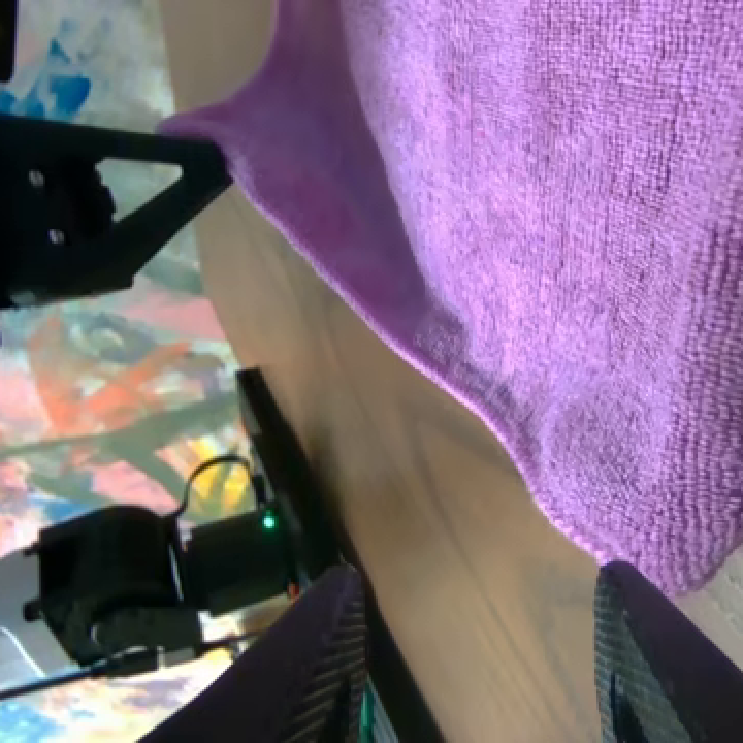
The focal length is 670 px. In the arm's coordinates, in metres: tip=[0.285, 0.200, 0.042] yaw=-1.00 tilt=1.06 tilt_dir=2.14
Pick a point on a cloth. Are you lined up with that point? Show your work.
Cloth: pixel (663, 541)
Spot straight below the gripper: (659, 535)
Offset right in the image ≈ 0.001 m
Offset up in the image ≈ -0.001 m
Image right, in the arm's axes = (cos(yaw), sin(yaw)) = (cos(-1.00), sin(-1.00)) = (0.540, -0.841)
Image up, in the arm's axes = (-sin(yaw), cos(yaw)) = (0.841, 0.540)
Move = offset right · image right + offset up · image up = 0.001 · (0.540, -0.841) + (-0.001) · (0.841, 0.540) = (0.000, -0.001) m
Target = tip + move = (0.285, 0.200) + (0.000, -0.001) = (0.285, 0.199) m
Length of the move = √(0.000² + (-0.001)²) = 0.001 m
Lined up (within 0.02 m)? 0.001 < 0.02, so yes
